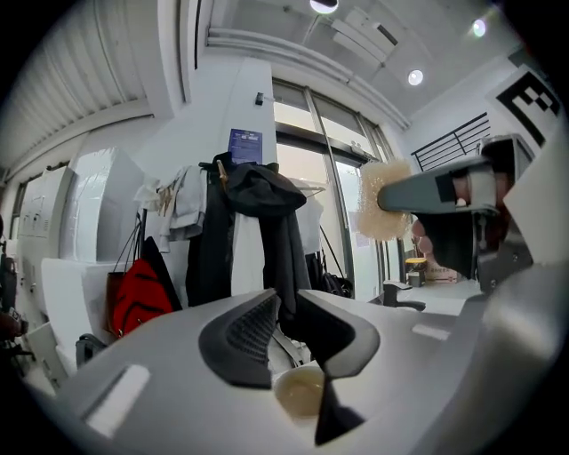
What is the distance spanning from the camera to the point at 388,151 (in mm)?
3052

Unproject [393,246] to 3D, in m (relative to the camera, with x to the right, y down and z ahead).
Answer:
(2.017, 0.393, 2.009)

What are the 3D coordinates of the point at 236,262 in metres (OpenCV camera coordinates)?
(-0.172, 0.142, 0.479)

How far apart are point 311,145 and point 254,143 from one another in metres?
1.120

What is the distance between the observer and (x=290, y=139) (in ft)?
5.693

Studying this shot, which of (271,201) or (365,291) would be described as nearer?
(271,201)

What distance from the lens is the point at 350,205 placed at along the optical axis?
6.187 feet

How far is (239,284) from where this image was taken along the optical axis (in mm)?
457

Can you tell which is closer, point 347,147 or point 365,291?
point 365,291

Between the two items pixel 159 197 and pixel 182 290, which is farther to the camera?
pixel 182 290

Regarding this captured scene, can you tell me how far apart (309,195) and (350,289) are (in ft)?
2.220

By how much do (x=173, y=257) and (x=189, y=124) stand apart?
3.970 feet

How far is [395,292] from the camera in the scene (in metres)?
0.275

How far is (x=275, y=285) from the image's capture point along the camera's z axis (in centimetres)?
64.8

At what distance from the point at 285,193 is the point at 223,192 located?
284 mm

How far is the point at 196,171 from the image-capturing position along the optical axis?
2.081 feet

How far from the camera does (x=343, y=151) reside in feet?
6.588

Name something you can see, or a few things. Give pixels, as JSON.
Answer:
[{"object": "bowl", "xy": [300, 391]}]
